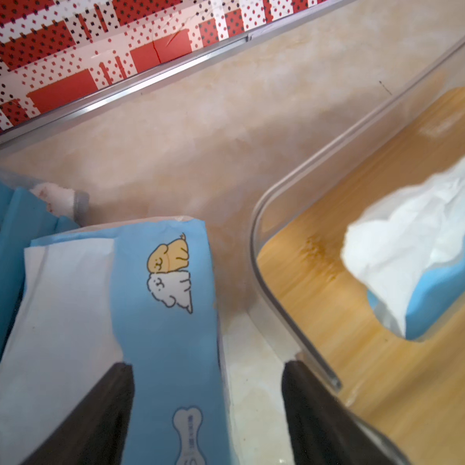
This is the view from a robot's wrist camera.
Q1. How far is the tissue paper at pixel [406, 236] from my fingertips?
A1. 0.093 m

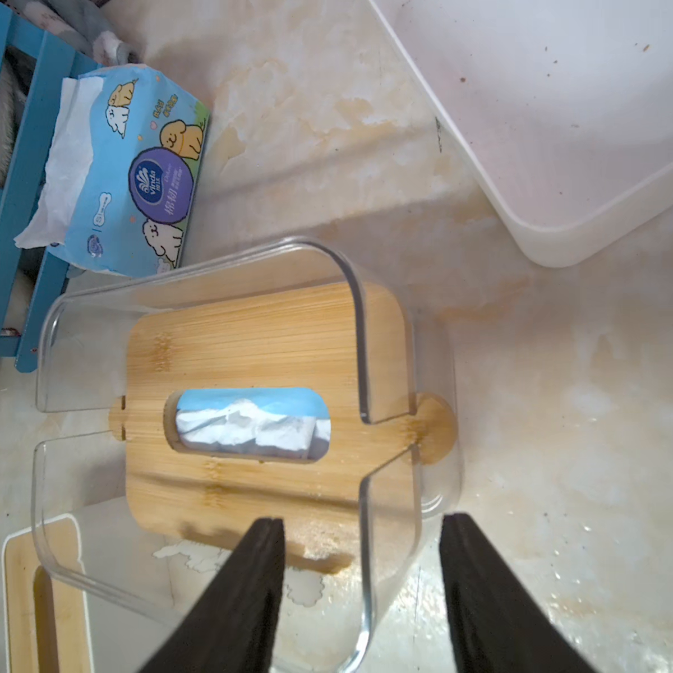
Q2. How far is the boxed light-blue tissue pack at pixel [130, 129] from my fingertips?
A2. 0.289 m

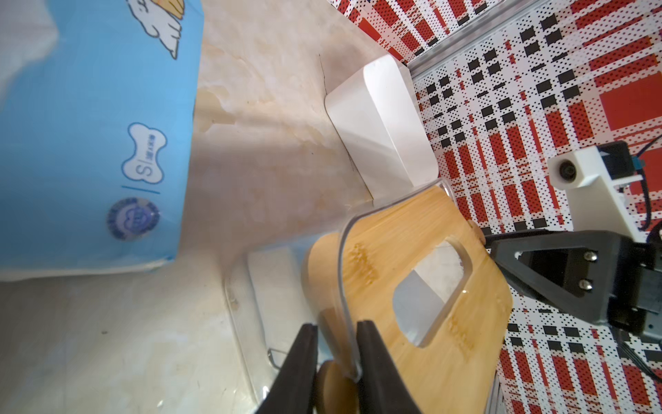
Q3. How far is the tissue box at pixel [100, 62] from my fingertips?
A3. 0.133 m

